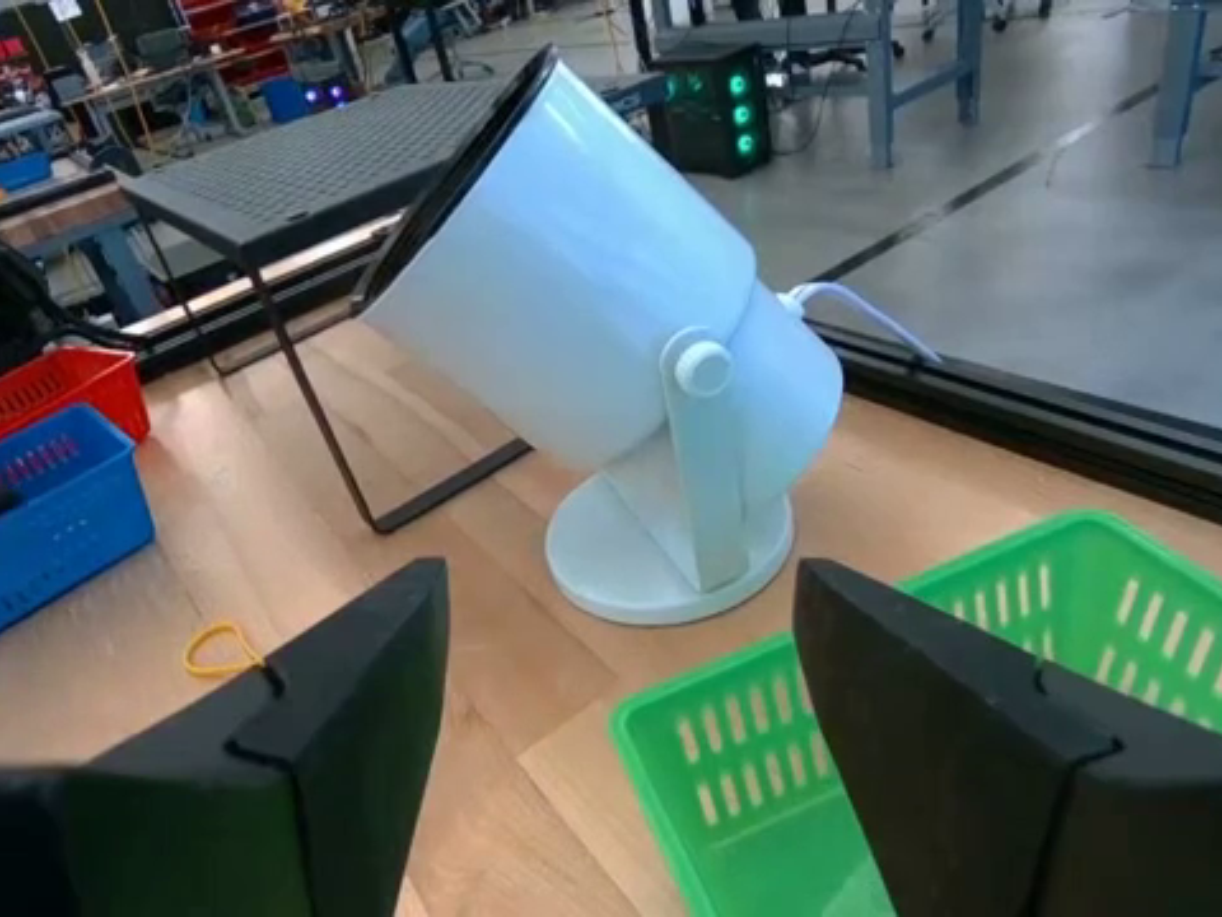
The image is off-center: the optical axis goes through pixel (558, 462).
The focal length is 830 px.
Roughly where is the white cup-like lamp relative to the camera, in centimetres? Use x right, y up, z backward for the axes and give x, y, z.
(0.3, 4.8, -23.6)
